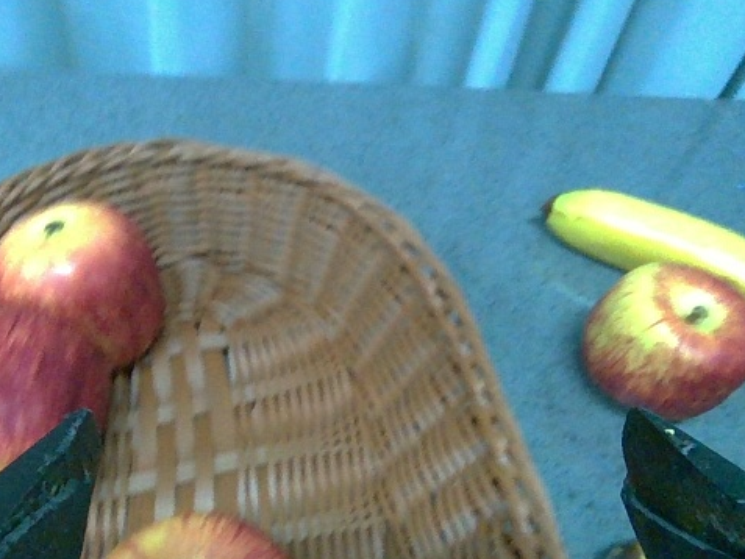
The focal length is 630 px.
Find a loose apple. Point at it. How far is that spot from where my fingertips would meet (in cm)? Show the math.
Where the fingertips would meet: at (348, 420), depth ≈ 10.2 cm
Loose apple: at (670, 341), depth ≈ 26.1 cm
Forward = object depth − fingertip depth = 26.1 − 10.2 = 15.9 cm
Right of the fingertips ≈ 15.0 cm
Down from the fingertips ≈ 0.1 cm
Total distance = √(forward² + right² + down²) = √(15.9² + 15.0² + 0.1²) = 21.9 cm
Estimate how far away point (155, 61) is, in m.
0.483
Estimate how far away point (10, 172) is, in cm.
38.9
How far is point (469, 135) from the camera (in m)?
0.463
